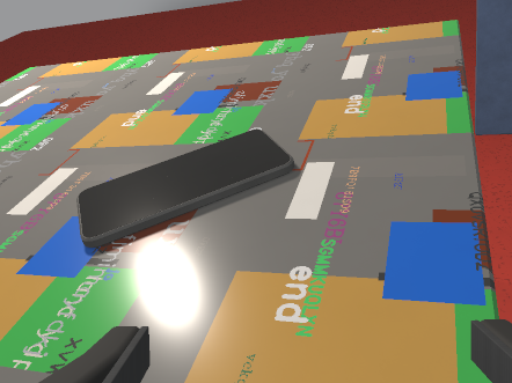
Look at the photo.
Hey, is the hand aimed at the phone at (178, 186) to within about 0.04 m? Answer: No
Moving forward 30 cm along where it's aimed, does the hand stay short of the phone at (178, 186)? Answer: No
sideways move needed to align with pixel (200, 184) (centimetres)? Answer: Should be 6.1 cm to the left.
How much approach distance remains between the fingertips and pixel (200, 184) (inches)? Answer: Roughly 7.6 in.
